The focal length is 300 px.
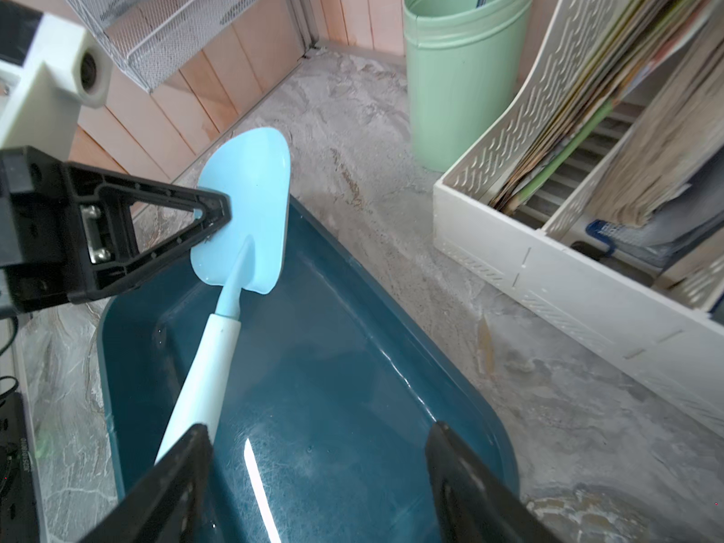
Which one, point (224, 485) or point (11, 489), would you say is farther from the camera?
point (11, 489)

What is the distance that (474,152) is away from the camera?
269mm

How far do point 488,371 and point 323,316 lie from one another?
15.9cm

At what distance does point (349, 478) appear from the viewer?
0.25 metres

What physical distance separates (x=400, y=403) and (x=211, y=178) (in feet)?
0.74

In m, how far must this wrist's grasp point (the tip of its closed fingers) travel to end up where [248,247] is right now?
0.12

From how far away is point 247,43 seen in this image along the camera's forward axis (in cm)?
53.5

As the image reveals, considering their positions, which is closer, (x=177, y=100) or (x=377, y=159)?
(x=377, y=159)

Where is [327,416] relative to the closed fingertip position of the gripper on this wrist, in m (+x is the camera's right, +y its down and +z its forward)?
(-0.021, 0.074, 0.181)

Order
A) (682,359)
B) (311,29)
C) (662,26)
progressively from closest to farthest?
(662,26)
(682,359)
(311,29)

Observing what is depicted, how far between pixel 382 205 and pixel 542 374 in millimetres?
226

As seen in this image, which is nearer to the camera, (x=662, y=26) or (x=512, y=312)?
(x=662, y=26)

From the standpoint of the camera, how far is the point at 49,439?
0.32 m

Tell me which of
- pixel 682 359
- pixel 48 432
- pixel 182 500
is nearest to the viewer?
pixel 182 500

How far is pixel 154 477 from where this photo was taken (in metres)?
0.07

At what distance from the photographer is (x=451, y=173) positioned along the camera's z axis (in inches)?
10.38

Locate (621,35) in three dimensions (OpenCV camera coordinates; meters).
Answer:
(0.120, -0.103, 0.159)

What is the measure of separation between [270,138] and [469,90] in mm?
217

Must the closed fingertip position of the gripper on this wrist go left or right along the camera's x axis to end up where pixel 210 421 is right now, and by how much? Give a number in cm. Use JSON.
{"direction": "left", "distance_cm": 6.3}

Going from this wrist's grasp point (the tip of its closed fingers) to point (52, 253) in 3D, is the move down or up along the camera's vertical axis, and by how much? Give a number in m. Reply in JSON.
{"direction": "up", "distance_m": 0.058}

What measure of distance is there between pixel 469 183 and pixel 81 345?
20.67 inches

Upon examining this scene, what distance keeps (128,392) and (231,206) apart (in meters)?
0.23

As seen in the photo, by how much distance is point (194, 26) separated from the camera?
1.295 feet

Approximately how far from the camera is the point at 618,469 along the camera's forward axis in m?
0.23

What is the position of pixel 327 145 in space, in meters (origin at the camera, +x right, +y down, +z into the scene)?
(-0.056, -0.178, 0.457)

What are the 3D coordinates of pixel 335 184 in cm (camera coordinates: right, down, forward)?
(-4.0, -11.1, 41.5)

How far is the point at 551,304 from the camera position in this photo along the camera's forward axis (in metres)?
0.26
